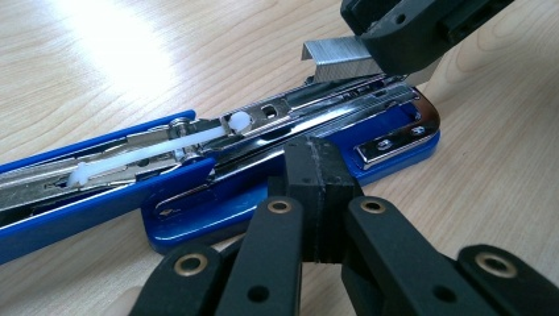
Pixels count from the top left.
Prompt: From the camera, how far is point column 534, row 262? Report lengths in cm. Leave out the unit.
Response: 10.8

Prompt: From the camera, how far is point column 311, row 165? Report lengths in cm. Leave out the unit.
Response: 8.0

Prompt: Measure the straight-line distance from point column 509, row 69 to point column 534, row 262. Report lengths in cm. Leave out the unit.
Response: 12.0

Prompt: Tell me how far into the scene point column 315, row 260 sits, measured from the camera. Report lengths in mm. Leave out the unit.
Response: 78

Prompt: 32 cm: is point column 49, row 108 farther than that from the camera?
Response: nope

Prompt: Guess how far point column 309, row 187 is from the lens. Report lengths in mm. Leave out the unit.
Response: 73

